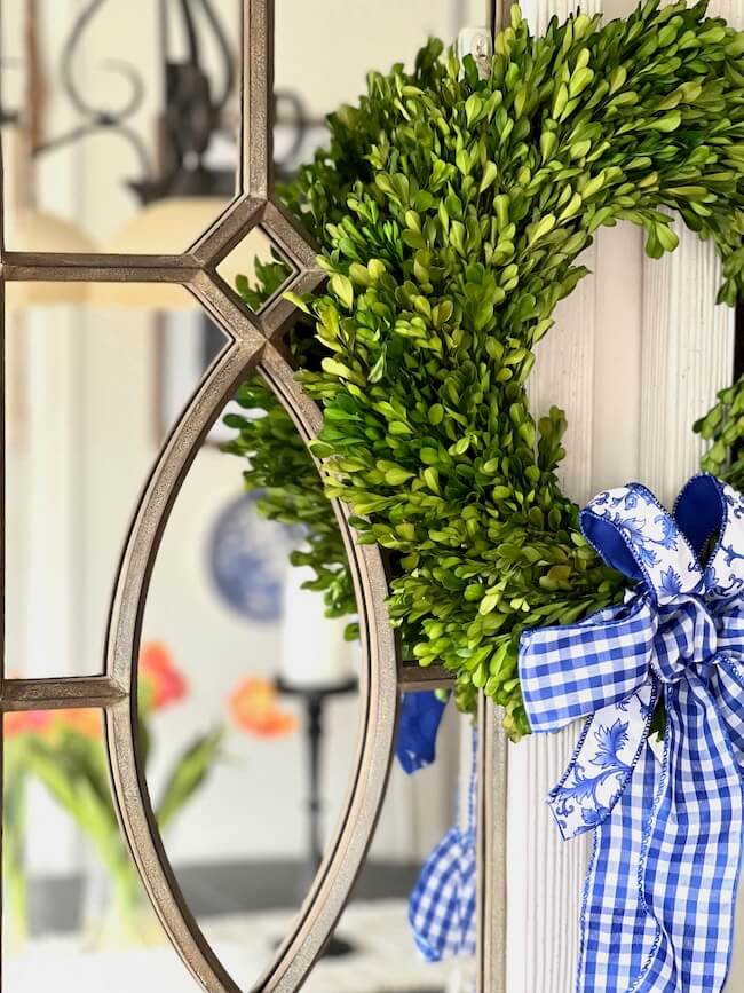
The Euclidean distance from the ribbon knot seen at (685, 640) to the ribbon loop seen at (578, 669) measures 7.5 cm.
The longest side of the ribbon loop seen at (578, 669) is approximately 9.6 cm.
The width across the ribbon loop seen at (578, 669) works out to 5.7 cm.
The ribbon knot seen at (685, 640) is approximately 3.9 cm in width.
